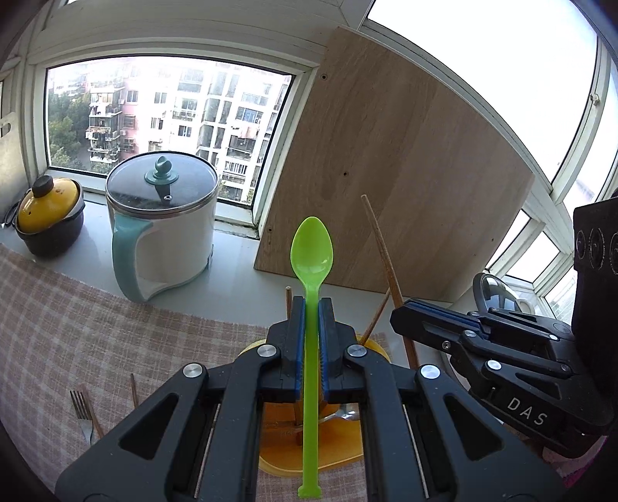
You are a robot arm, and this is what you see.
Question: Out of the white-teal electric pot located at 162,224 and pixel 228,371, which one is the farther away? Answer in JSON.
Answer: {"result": "white-teal electric pot located at 162,224"}

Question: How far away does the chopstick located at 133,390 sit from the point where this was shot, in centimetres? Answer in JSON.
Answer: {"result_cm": 18.6}

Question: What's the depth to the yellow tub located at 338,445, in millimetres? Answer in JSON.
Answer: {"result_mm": 185}

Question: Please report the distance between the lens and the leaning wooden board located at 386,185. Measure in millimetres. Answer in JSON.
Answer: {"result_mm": 354}

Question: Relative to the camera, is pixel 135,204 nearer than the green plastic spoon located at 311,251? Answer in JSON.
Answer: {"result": false}

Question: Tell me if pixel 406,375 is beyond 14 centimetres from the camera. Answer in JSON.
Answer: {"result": false}

